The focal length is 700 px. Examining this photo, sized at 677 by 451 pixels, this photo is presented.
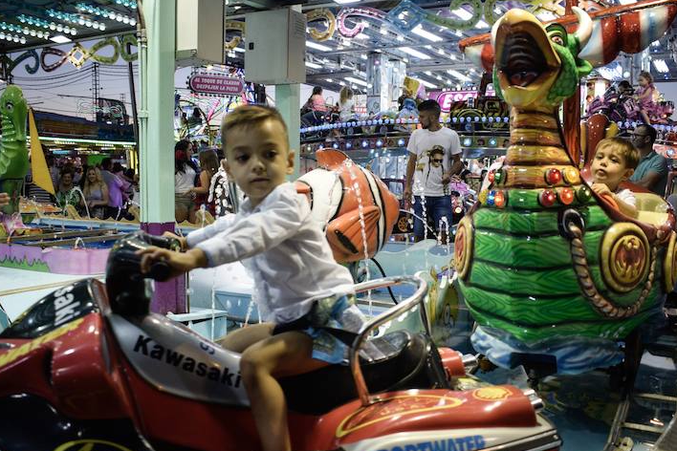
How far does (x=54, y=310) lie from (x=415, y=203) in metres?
5.32

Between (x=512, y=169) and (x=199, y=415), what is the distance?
7.62 ft

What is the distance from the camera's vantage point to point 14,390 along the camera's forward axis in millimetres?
1610

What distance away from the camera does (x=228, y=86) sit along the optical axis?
14314 mm

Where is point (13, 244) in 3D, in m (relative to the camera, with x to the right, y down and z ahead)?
(-2.94, 0.17, 6.33)

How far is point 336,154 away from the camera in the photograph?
430cm

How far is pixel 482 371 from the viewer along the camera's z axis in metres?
3.93

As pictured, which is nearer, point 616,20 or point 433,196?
point 616,20

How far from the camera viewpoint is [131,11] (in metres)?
10.1

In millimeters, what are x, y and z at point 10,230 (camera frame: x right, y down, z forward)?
(-3304, 55, 7050)

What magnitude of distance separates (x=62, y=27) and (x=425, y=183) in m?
7.51

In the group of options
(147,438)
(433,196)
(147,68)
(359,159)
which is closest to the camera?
(147,438)

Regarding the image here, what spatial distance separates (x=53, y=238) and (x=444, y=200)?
3730 mm

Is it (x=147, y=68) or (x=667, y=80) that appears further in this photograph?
(x=667, y=80)

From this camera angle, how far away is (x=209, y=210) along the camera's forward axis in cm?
771

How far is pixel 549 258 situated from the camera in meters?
3.38

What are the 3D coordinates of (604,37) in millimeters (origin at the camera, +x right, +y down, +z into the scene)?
(1517, -1069, 3994)

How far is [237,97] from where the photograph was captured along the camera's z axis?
15.9 metres

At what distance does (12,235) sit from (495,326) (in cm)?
524

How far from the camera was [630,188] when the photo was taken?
4.75 meters

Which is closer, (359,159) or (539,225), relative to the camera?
(539,225)

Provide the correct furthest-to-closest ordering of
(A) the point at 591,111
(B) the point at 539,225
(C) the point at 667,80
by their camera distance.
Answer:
(C) the point at 667,80, (A) the point at 591,111, (B) the point at 539,225

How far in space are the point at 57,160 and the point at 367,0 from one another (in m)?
12.0
